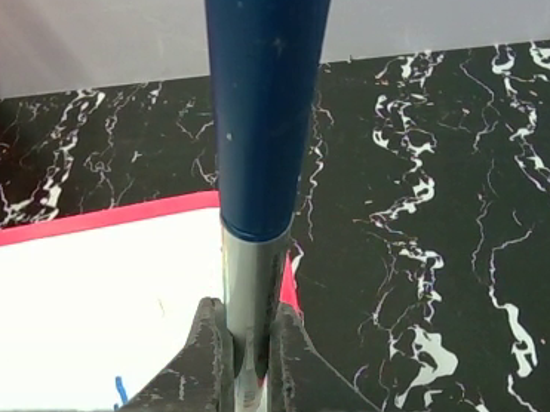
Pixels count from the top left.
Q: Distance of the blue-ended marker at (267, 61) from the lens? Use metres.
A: 0.059 meters
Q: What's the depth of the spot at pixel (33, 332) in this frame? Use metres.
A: 0.207 meters
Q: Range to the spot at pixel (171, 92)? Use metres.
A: 0.621 meters
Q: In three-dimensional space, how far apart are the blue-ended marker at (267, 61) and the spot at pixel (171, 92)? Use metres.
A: 0.582 meters
